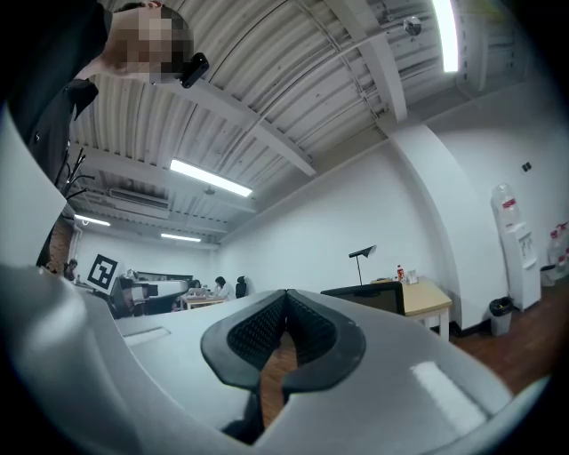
Report the depth value at pixel [274, 123]. Give it in meters. Tell me briefly.
Depth: 1.64 metres.
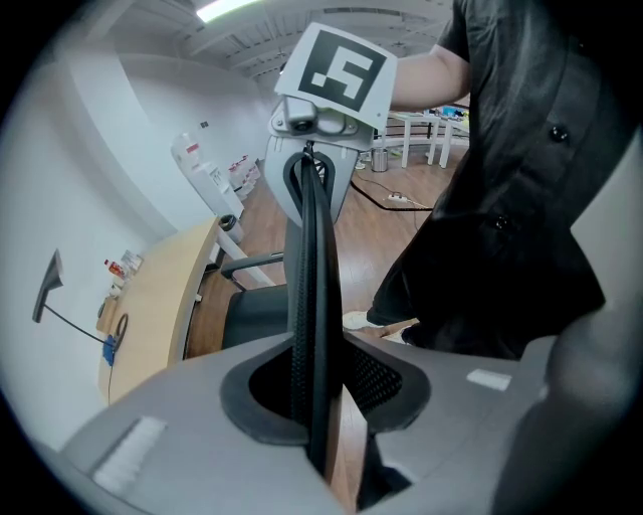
Report the depth value at pixel [363, 163]. Give it in meters. Tell me briefly.
Depth: 2.04 metres.
